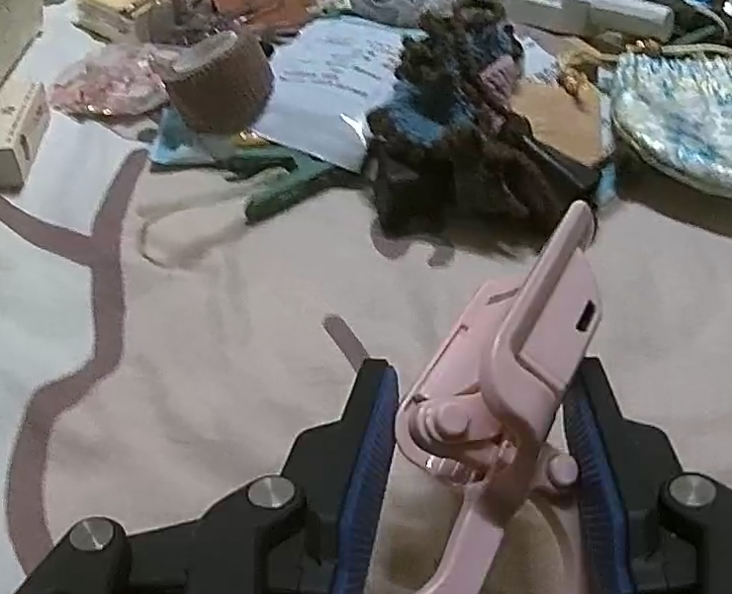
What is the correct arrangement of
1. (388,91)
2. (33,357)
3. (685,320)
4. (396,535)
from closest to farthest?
1. (396,535)
2. (33,357)
3. (685,320)
4. (388,91)

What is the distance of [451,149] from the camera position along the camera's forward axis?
188 mm

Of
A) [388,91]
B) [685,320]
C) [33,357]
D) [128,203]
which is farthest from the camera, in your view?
[388,91]

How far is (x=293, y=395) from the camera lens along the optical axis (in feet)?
0.550

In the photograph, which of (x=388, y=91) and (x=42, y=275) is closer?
(x=42, y=275)

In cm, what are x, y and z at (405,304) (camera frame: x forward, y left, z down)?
(18.9, -1.2, 0.2)

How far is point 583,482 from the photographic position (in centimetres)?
9.1

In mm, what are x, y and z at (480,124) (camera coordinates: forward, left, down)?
(200, -39, -59)

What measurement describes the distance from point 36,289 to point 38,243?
0.070 feet

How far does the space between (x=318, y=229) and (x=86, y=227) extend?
0.085m

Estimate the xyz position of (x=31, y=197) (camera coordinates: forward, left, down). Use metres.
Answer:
(0.210, 0.133, -0.034)

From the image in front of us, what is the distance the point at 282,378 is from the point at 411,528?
0.182 ft

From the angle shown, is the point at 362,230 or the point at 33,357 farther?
the point at 362,230

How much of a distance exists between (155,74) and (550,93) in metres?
0.176

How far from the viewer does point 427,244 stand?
0.205 metres

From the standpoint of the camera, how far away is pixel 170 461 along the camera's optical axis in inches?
5.99

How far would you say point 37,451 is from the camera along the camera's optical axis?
0.148m

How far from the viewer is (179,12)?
282 millimetres

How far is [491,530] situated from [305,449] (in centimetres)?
3.3

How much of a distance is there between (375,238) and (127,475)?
0.112 meters

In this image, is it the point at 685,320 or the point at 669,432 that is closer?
the point at 669,432

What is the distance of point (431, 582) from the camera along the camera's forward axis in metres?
0.092

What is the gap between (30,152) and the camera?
21.9 centimetres
